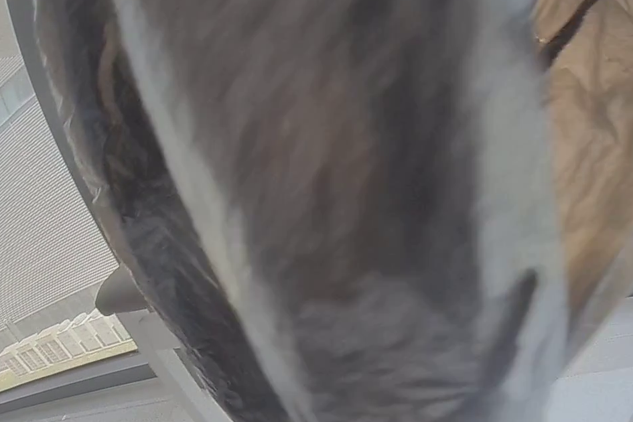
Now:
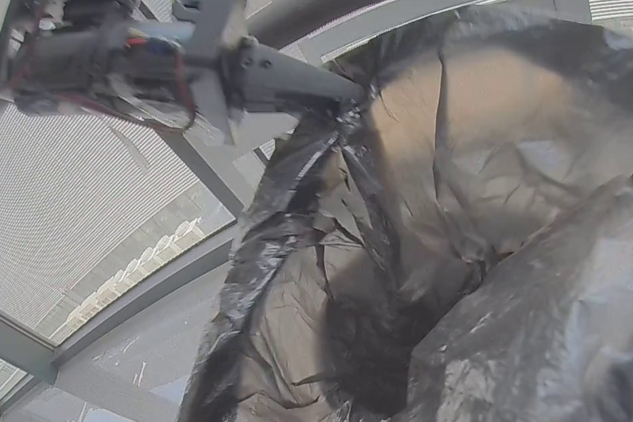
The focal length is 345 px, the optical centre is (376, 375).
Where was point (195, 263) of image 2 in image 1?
[122, 372]
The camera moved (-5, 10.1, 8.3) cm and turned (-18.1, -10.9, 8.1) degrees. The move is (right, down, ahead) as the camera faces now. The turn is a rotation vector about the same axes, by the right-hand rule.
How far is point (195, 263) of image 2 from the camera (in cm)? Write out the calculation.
In image 1: (122, 372)
Lens distortion: too large to triangulate
Depth ≈ 90.3 cm
